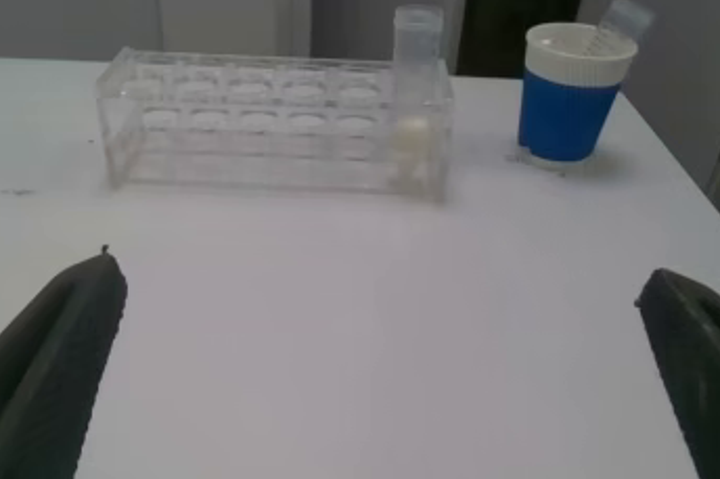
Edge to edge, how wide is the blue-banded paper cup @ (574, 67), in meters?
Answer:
Around 0.065 m
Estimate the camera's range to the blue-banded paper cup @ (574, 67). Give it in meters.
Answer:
Around 0.467 m
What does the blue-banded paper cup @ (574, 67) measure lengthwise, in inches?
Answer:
Around 4.1 in
